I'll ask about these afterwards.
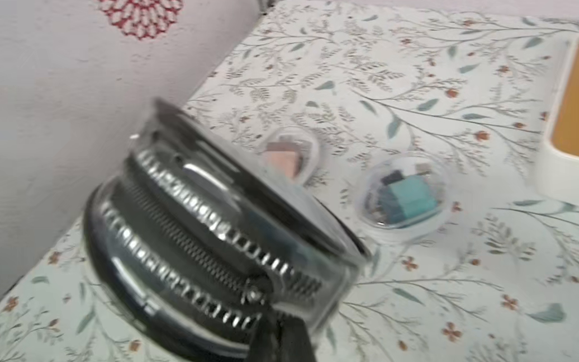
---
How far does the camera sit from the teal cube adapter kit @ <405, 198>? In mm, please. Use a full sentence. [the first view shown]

The range from the camera to the teal cube adapter kit @ <405, 198> is 379 millimetres.

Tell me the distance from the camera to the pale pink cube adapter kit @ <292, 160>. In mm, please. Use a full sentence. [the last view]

From the lens, the pale pink cube adapter kit @ <292, 160> is about 451 millimetres away.

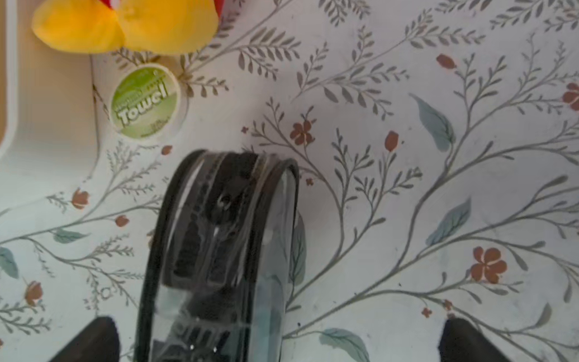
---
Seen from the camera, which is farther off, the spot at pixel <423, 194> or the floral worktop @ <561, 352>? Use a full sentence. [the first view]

Of the spot at pixel <423, 194> and the floral worktop @ <561, 352>, the one sitting further away is the spot at pixel <423, 194>.

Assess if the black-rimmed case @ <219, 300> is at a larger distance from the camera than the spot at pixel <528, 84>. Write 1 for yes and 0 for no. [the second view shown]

0

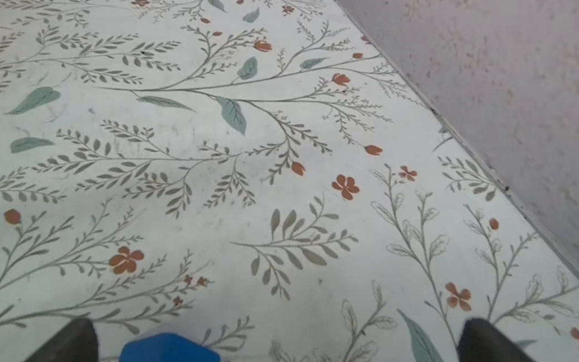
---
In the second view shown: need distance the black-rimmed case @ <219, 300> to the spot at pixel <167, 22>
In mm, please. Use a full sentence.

Measured in 3D, the distance from the black-rimmed case @ <219, 300> to the spot at pixel <167, 22> is 115 millimetres.

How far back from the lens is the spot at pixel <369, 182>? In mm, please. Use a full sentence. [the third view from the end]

From where the picture was taken, the spot at pixel <369, 182> is about 412 millimetres away.

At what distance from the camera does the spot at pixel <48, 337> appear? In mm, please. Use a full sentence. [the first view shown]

The camera is separated from the spot at pixel <48, 337> by 437 millimetres.

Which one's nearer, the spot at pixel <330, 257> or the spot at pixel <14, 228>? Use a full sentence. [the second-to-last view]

Looking at the spot at pixel <330, 257> and the spot at pixel <14, 228>, what sits nearer the lens is the spot at pixel <330, 257>.

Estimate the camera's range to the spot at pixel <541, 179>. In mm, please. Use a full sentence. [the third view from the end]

Relative to the camera, the spot at pixel <541, 179> sits at a depth of 372 millimetres.

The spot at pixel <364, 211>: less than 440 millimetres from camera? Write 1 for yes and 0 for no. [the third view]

1

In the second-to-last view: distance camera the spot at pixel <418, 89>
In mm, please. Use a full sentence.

The spot at pixel <418, 89> has a depth from the camera of 201 millimetres.

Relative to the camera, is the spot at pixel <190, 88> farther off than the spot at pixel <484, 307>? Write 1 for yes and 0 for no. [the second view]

1

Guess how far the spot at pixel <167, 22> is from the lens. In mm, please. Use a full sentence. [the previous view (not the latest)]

In camera coordinates, the spot at pixel <167, 22> has a depth of 163 millimetres.

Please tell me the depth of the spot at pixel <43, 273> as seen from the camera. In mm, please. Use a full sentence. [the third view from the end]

The depth of the spot at pixel <43, 273> is 492 millimetres.

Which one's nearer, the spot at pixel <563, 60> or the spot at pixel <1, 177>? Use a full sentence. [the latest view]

Comparing the spot at pixel <563, 60> and the spot at pixel <1, 177>, the smaller distance from the camera belongs to the spot at pixel <1, 177>.

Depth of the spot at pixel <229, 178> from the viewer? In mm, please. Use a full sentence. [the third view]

Relative to the camera, the spot at pixel <229, 178> sits at a depth of 228 millimetres.

